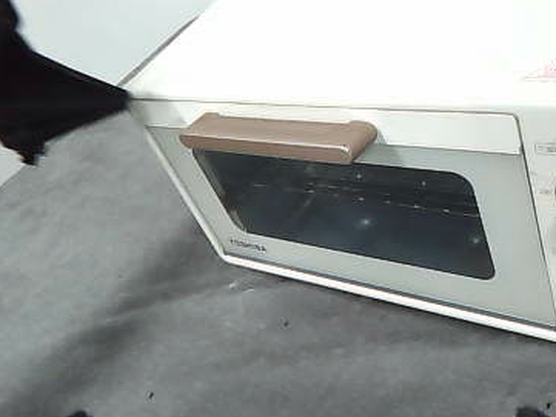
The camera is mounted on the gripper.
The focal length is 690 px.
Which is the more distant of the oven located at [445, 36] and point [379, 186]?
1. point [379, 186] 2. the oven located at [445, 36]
1. point [379, 186]
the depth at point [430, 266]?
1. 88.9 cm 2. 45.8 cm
2. 45.8 cm
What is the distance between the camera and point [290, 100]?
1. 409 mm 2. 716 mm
1. 409 mm
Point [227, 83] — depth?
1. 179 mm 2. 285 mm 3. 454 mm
3. 454 mm
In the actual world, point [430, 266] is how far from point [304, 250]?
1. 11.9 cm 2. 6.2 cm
1. 11.9 cm
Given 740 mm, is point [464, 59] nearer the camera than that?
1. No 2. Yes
2. Yes
